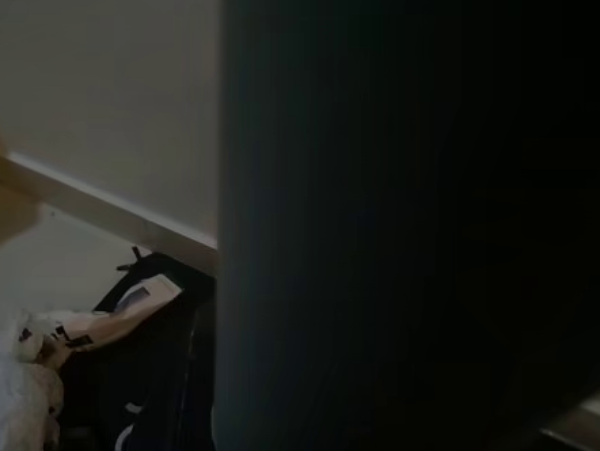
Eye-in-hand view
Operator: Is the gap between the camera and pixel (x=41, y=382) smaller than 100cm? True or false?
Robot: true
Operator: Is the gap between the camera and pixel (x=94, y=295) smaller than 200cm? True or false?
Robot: true
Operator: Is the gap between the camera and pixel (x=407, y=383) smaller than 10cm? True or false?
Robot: true
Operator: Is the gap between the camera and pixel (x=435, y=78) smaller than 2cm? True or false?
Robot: false
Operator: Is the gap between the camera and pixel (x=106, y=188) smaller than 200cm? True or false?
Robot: true
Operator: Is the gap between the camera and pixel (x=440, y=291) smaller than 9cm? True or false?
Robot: true
